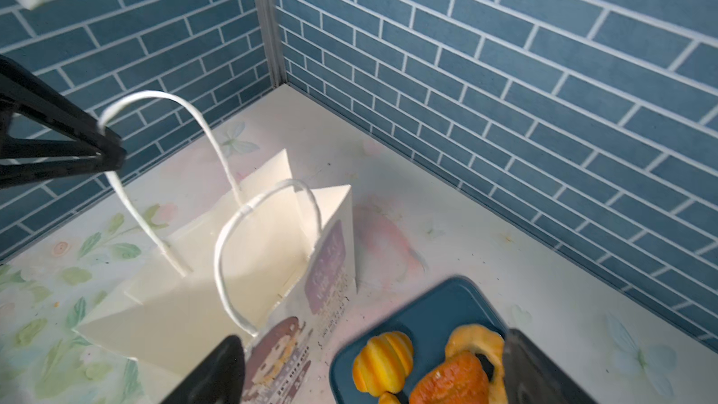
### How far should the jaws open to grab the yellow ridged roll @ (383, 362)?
7.0 cm

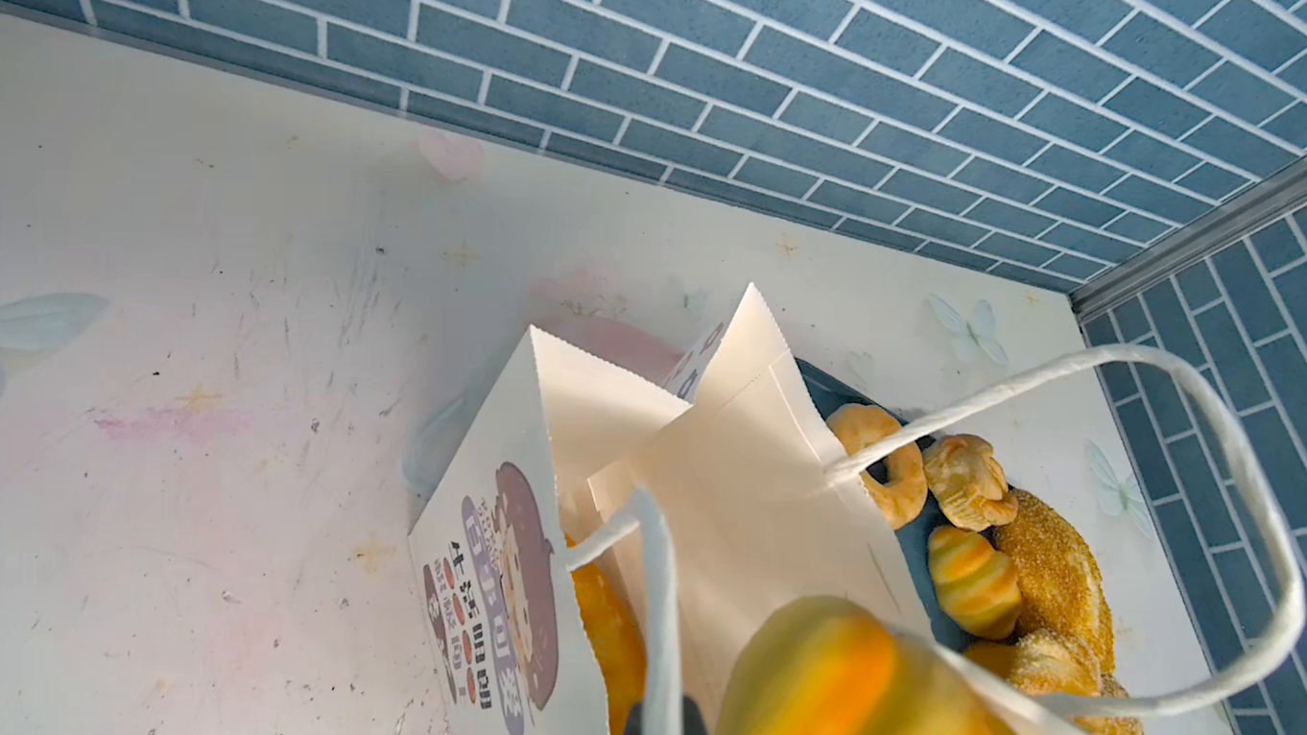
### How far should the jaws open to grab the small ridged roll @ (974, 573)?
6.5 cm

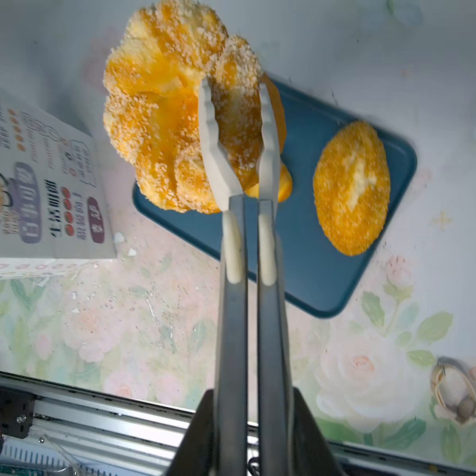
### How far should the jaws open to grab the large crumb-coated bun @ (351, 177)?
9.7 cm

